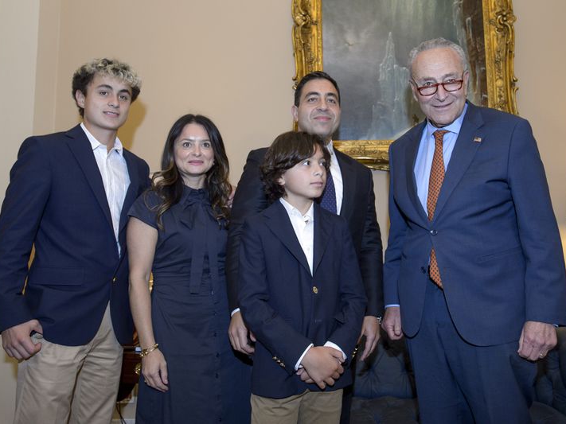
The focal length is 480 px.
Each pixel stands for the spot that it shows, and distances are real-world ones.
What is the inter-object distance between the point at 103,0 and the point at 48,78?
713mm

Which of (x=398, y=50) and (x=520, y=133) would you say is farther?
(x=398, y=50)

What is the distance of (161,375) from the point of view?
1856 millimetres

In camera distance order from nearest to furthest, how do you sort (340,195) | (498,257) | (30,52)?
1. (498,257)
2. (340,195)
3. (30,52)

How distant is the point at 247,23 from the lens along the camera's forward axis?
3.40 m

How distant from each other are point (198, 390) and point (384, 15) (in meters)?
2.70

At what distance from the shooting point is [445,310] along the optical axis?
5.84 feet

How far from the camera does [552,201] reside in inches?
130

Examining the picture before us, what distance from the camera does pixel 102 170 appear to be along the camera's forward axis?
2117mm

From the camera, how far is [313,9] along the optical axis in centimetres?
328

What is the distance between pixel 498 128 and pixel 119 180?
1.60 m

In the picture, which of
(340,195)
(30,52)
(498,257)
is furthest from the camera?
(30,52)

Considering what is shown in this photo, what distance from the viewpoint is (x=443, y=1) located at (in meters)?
3.28

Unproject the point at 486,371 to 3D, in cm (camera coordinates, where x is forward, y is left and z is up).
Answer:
(165, -71, -56)

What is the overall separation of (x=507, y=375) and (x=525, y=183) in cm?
66

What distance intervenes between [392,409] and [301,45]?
2361mm

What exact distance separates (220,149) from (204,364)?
92cm

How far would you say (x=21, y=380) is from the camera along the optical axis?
1.93 metres

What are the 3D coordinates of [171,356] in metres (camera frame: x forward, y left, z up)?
(1.88, 0.44, -0.57)

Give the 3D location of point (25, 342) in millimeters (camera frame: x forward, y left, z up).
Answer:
(1796, 966, -490)

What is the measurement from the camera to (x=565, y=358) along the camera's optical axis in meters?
2.22

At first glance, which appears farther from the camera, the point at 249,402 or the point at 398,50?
the point at 398,50

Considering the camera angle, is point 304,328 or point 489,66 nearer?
point 304,328
